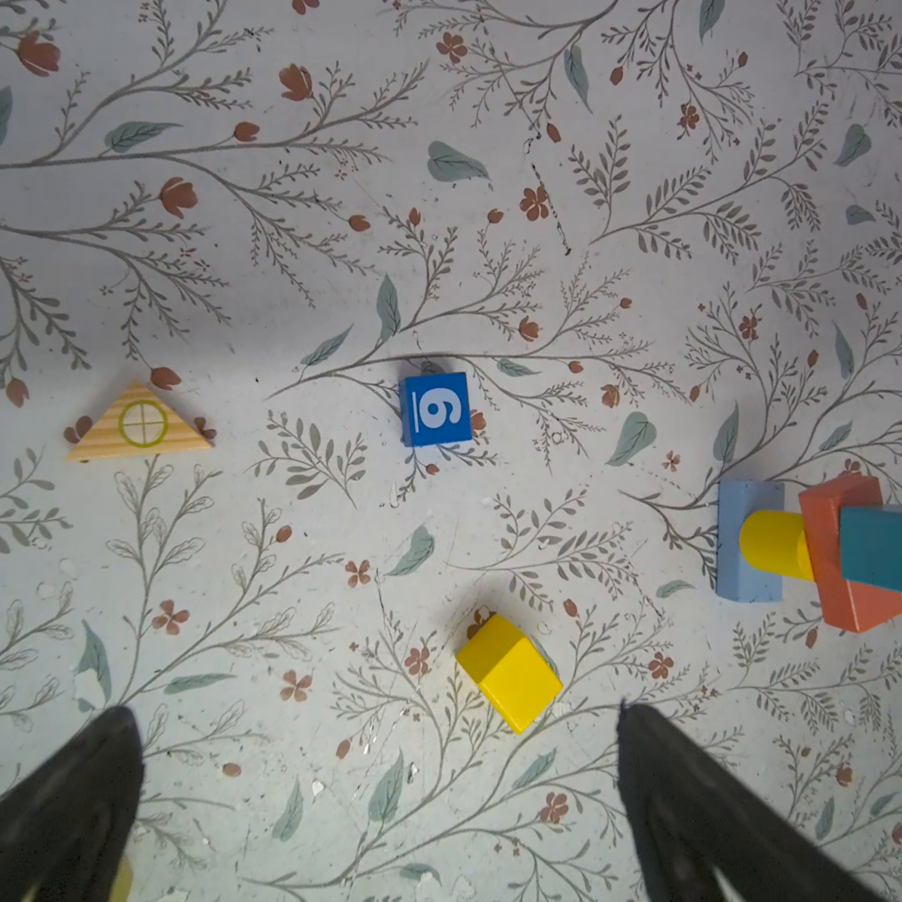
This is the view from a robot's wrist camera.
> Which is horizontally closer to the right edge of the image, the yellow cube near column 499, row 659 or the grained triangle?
The yellow cube
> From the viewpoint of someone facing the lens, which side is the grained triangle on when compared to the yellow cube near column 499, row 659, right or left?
Right
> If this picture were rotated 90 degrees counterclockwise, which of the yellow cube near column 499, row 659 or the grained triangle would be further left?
The grained triangle
